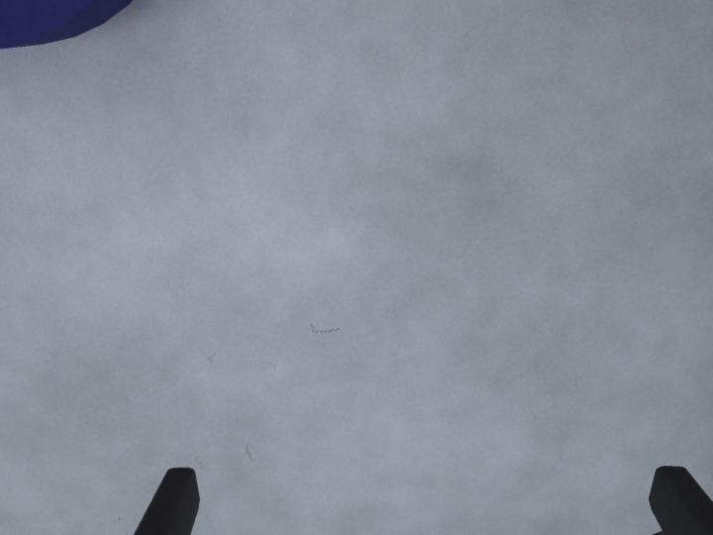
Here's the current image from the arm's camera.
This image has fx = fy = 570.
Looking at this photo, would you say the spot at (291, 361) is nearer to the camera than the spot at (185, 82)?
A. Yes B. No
B. No
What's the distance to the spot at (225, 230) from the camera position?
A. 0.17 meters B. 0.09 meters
A. 0.17 meters
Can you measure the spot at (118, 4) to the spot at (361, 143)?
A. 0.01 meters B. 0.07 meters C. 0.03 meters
B. 0.07 meters
